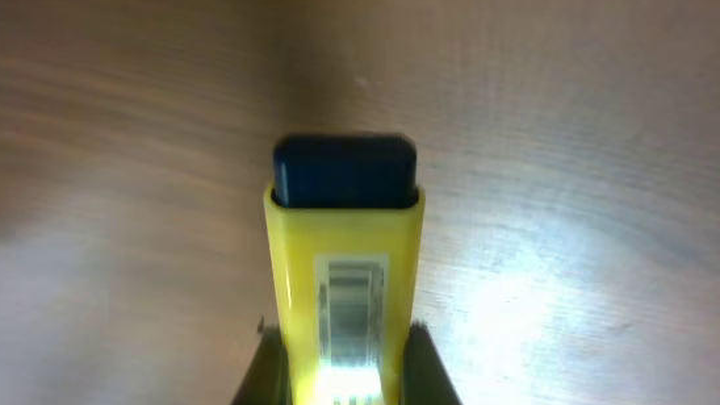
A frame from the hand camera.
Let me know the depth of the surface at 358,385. ~6.7 centimetres
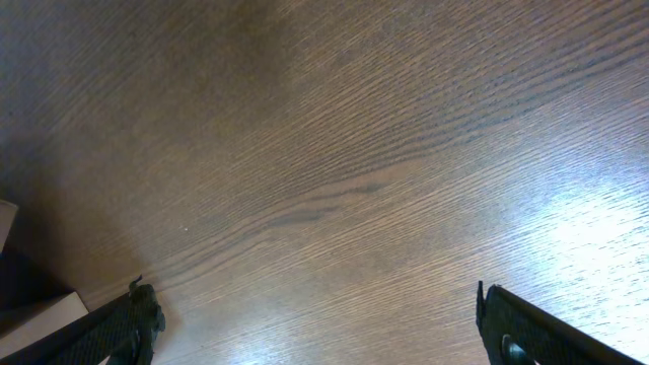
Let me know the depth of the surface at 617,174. ~20.5 centimetres
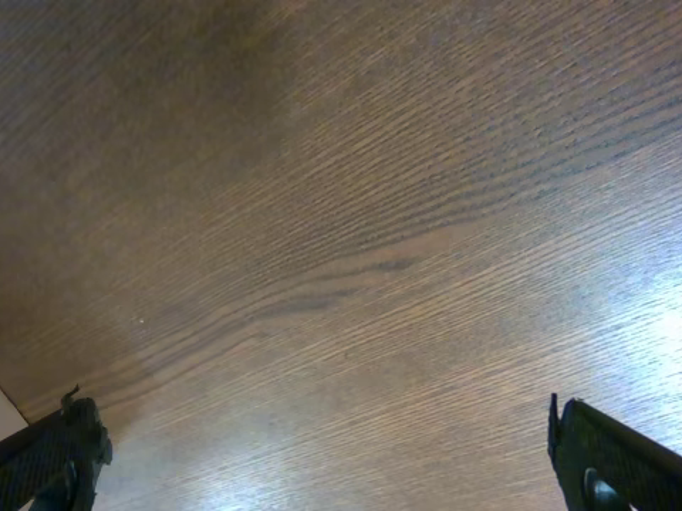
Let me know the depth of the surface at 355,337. ~26.3 centimetres
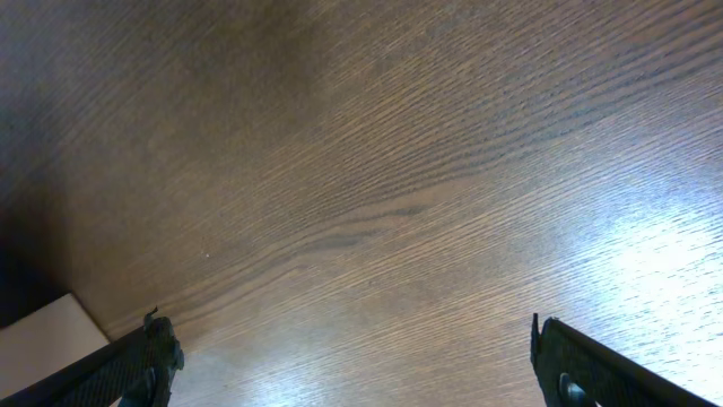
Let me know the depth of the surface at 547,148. ~21.5 centimetres
